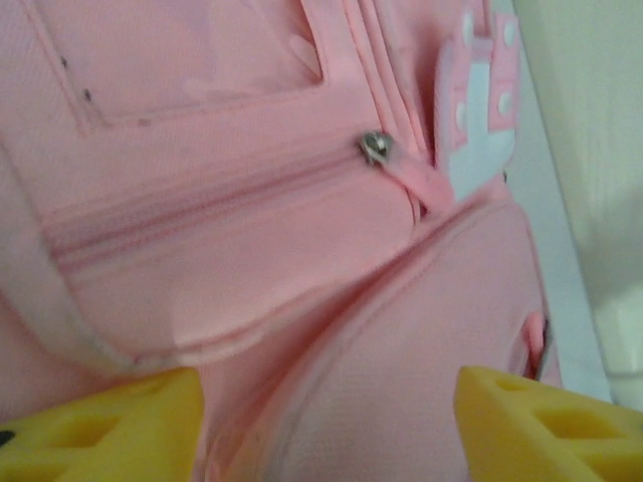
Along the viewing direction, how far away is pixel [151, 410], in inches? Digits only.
3.0
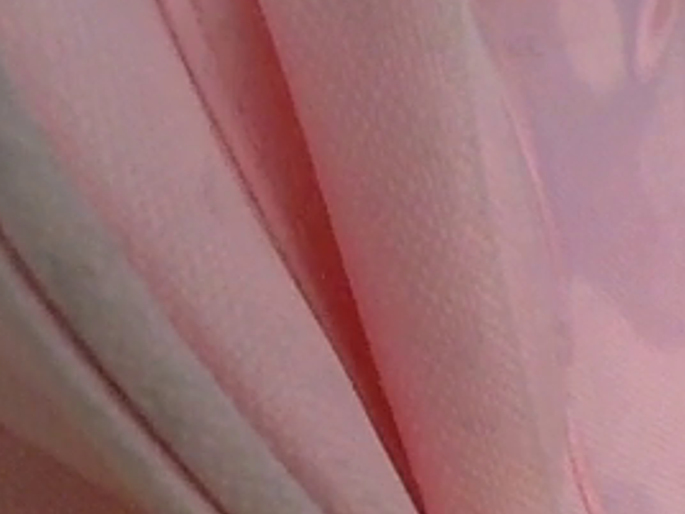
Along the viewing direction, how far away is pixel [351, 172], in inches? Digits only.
3.0
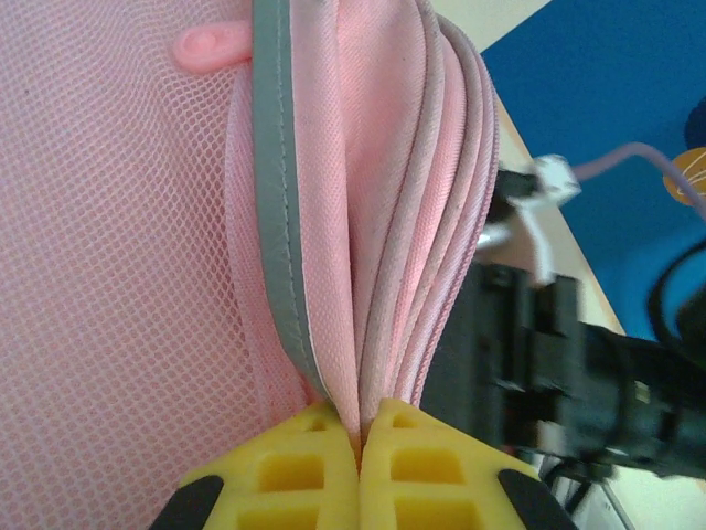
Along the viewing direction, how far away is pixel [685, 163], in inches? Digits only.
17.0
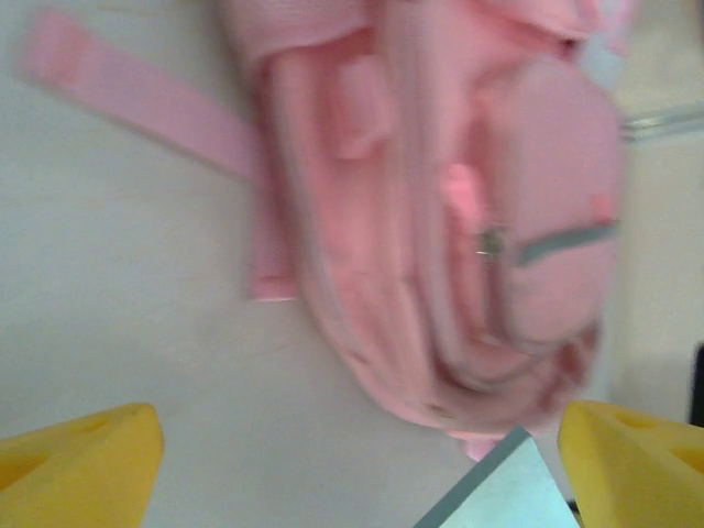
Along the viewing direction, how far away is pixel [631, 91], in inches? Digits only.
26.0
